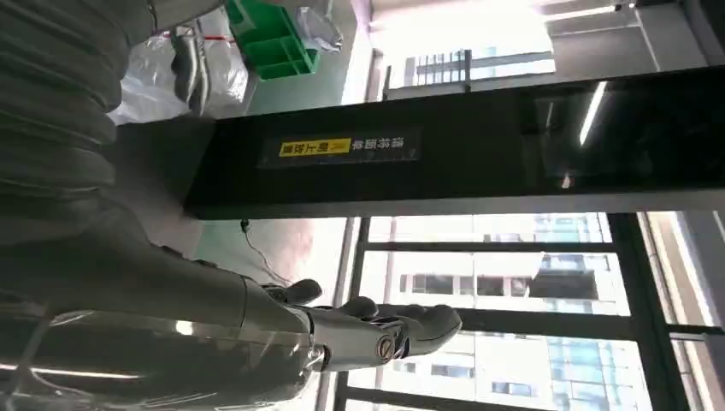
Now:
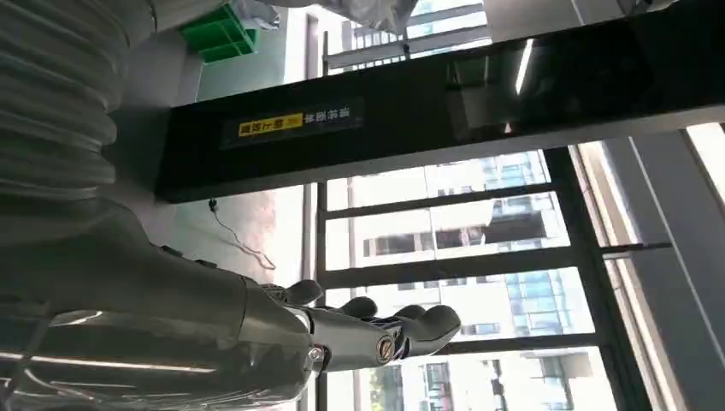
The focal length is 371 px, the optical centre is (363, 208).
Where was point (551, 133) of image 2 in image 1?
[652, 192]
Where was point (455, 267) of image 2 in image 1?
[494, 319]
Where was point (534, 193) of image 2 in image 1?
[590, 252]
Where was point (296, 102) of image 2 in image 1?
[345, 125]
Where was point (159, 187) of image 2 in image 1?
[188, 202]
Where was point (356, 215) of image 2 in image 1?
[397, 250]
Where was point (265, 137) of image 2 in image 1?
[307, 160]
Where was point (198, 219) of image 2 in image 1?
[227, 239]
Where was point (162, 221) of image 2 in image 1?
[184, 235]
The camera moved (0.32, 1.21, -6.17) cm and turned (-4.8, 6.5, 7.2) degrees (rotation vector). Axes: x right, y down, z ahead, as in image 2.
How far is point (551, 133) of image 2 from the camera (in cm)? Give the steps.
In image 1: (652, 192)
Lens distortion: small
Without the rotation = (652, 192) rotated by (4.8, -6.5, -7.2) degrees = (587, 132)
Shift in x = 587 − 551 = 36 px
Pixels from centre = 587 − 363 = 224 px
Depth = (focal length × move right − pixels from centre × move ahead) / shift = (371 × 0.32 − 224 × (-6.17)) / 36 = (118.72 − (-1382.08)) / 36 = 1500.8 / 36 = 41.7 cm
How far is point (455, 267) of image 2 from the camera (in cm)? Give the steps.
In image 1: (494, 319)
Lens distortion: small
Without the rotation = (494, 319) rotated by (4.8, -6.5, -7.2) degrees = (457, 269)
Shift in x = 457 − 455 = 2 px, too small to triangulate
Depth ≈ 309.1 cm
